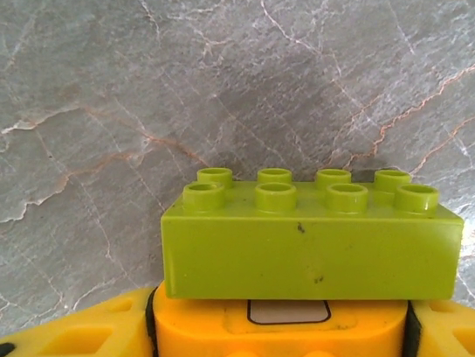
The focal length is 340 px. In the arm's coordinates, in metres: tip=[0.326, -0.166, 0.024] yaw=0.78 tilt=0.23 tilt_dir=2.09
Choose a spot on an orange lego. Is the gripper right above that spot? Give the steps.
Orange lego: at (279, 338)
Spot straight below the gripper: (279, 309)
Offset right in the image ~ -0.001 m
Offset up in the image ~ 0.009 m (measured in the arm's xy plane; from this camera angle, the point appears below the landing spot)
Image right, in the arm's axes = (cos(yaw), sin(yaw)) = (cos(0.78), sin(0.78)) = (0.711, 0.703)
Image up, in the arm's axes = (-sin(yaw), cos(yaw)) = (-0.703, 0.711)
Move = offset right * image right + offset up * image up = -0.001 * (0.711, 0.703) + 0.009 * (-0.703, 0.711) = (-0.007, 0.006) m
New position = tip + move = (0.326, -0.166) + (-0.007, 0.006) = (0.319, -0.160) m
Length of the move = sqrt((-0.007)**2 + 0.006**2) = 0.009 m
Lined up (within 0.02 m)? 0.009 < 0.02, so yes
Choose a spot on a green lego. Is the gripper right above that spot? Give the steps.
Green lego: at (312, 248)
Spot straight below the gripper: (279, 309)
Offset right in the image ~ 0.007 m
Offset up in the image ~ 0.025 m
Image right, in the arm's axes = (cos(yaw), sin(yaw)) = (cos(0.78), sin(0.78)) = (0.711, 0.703)
Image up, in the arm's axes = (-sin(yaw), cos(yaw)) = (-0.703, 0.711)
Move = offset right * image right + offset up * image up = 0.007 * (0.711, 0.703) + 0.025 * (-0.703, 0.711) = (-0.013, 0.023) m
New position = tip + move = (0.326, -0.166) + (-0.013, 0.023) = (0.313, -0.143) m
Length of the move = sqrt((-0.013)**2 + 0.023**2) = 0.026 m
Lined up (within 0.02 m)? 0.026 >= 0.02, so no
